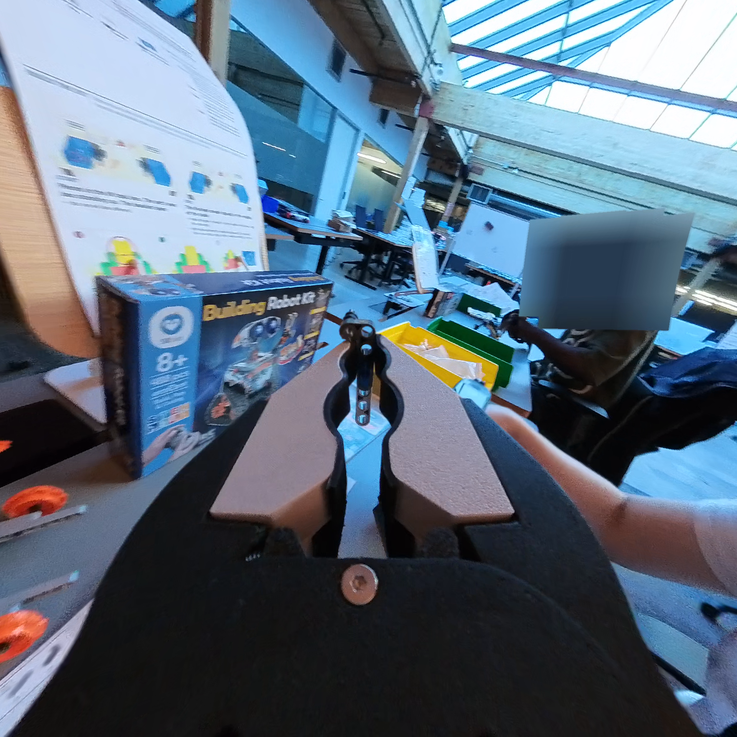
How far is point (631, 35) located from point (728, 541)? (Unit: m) ~7.855 m
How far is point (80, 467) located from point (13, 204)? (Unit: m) ~0.268 m
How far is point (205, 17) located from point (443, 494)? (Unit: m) ~3.611 m
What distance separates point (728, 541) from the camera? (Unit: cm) ~31.0 cm
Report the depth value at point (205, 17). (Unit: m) ~2.264 m
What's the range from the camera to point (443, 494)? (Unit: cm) ~6.8 cm
